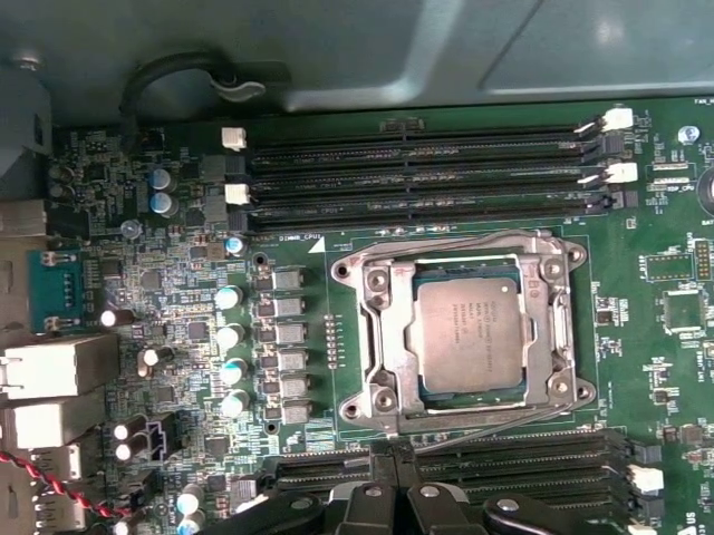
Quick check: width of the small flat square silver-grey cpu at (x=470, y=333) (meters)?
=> ~0.044 m
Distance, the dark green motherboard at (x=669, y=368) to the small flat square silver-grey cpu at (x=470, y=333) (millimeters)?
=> ~88 mm
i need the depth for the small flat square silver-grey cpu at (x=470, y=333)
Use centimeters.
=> ~16.9 cm
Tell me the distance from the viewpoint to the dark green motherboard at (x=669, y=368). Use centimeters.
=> ~18.0 cm
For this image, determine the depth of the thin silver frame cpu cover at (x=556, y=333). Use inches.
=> ~6.8 in
